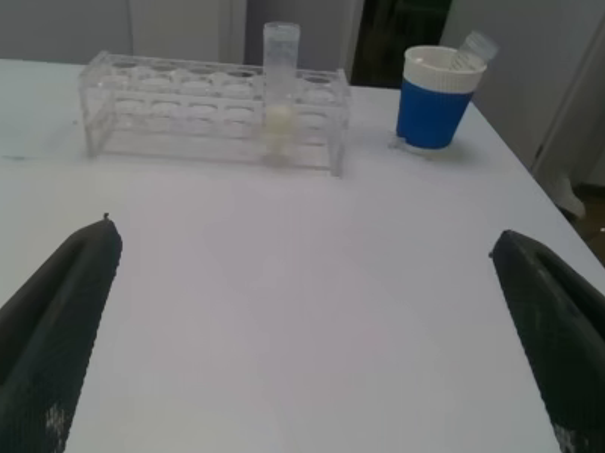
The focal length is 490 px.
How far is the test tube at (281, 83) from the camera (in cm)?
41.8
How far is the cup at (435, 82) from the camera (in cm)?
47.1
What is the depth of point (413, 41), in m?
2.464
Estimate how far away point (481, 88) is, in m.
1.484
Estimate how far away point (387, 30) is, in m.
2.543
